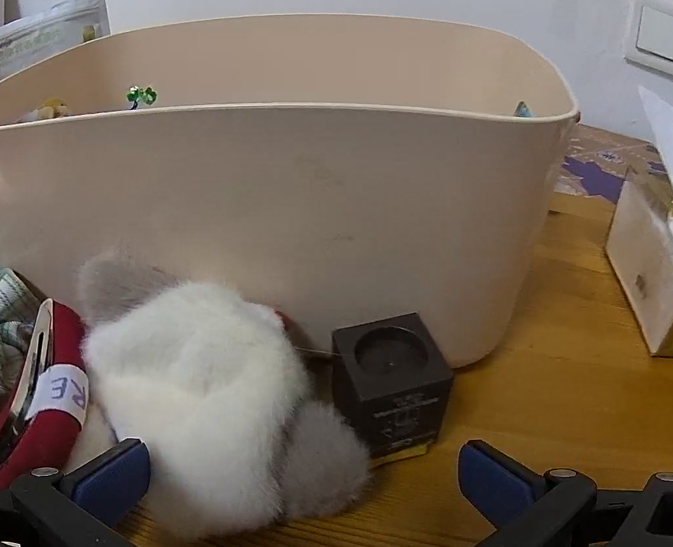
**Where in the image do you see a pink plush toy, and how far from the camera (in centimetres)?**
not in view

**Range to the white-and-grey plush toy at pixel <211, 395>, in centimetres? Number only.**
14.4

